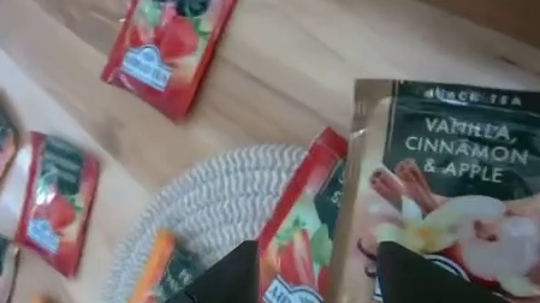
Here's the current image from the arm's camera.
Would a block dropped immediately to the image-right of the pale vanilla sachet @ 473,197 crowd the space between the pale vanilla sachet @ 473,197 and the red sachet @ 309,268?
no
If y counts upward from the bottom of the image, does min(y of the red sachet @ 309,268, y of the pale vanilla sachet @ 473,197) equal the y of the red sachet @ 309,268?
yes
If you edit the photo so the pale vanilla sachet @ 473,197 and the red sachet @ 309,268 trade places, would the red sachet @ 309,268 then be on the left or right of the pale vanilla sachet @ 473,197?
right
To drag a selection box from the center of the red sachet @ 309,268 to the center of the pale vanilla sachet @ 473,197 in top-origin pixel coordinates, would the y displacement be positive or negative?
negative
